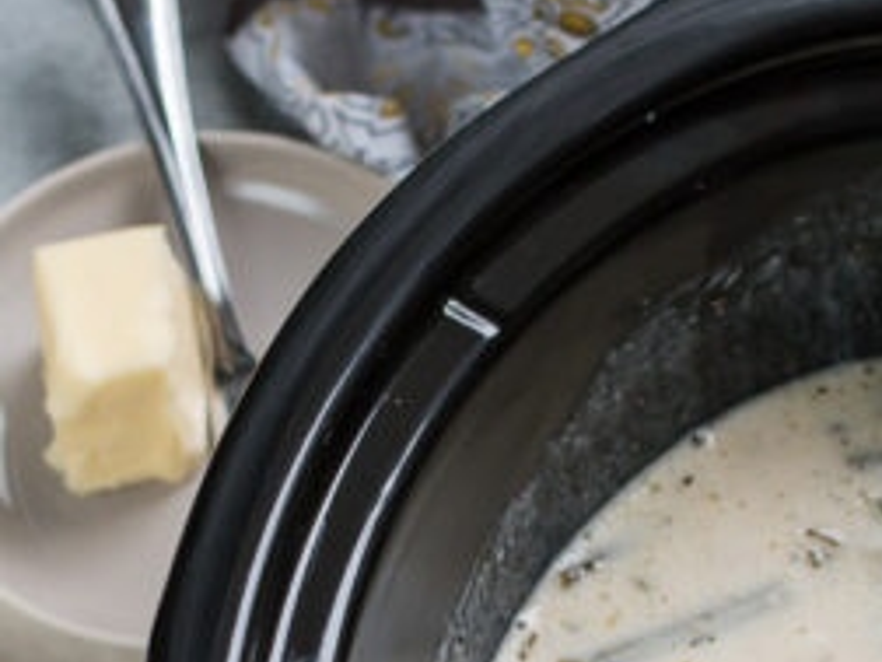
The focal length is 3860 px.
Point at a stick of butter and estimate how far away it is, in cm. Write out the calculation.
Pixel: (120, 359)
Edges: (106, 232), (134, 481)
Apparent size = √((134 − 106)² + (481 − 232)²) = 251 px
Actual size ≈ 5.0 cm
Depth = focal length × actual size / apparent size = 3860 × 5.0 / 251 = 76.9 cm
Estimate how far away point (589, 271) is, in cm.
67.3
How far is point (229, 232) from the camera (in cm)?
81.7
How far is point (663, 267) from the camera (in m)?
0.688
